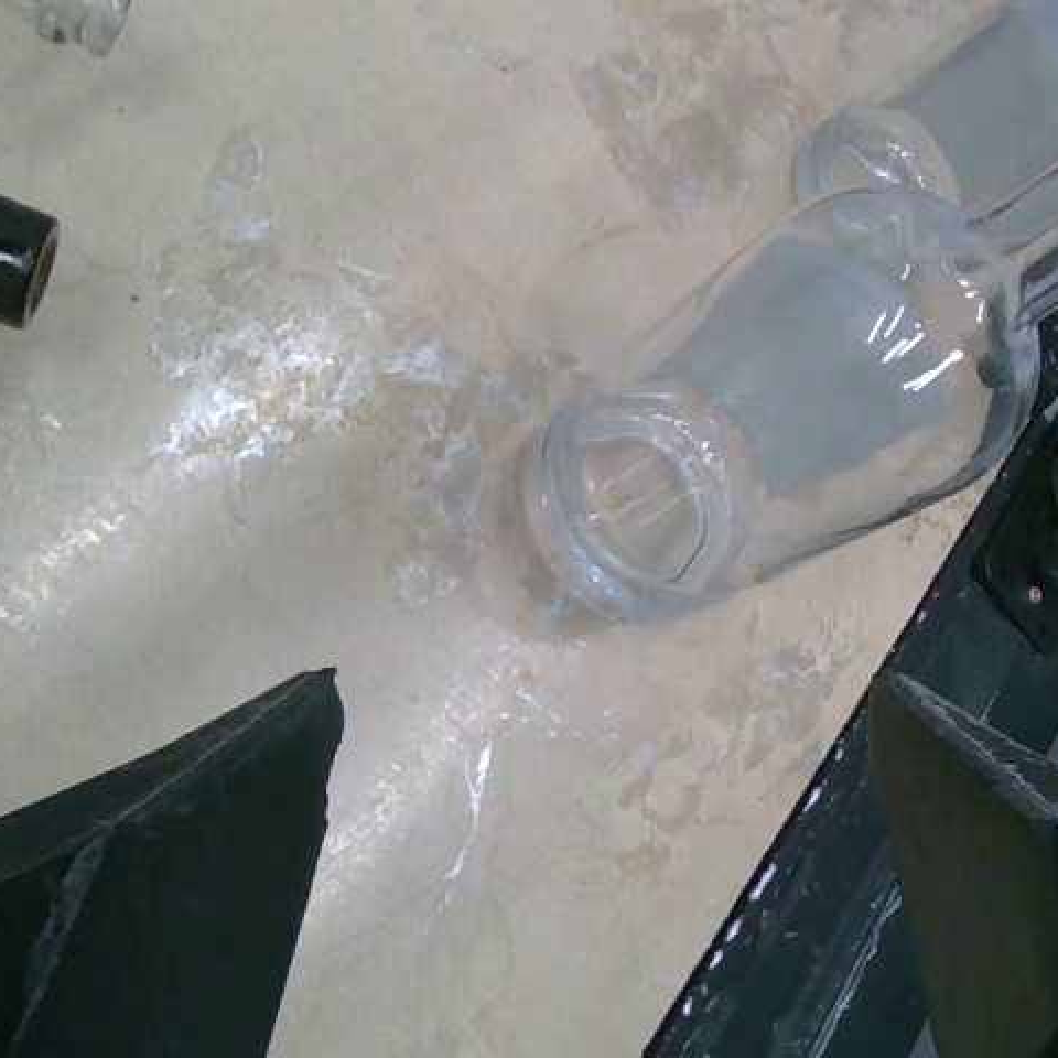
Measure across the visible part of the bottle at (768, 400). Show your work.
Actual span ≈ 8.5 cm
Edge pixels: (709, 282), (839, 542)
Apparent span = √((839 − 709)² + (542 − 282)²) = 291 px
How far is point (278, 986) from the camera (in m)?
0.12
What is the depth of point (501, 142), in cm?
38.4
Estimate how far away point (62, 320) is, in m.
0.28
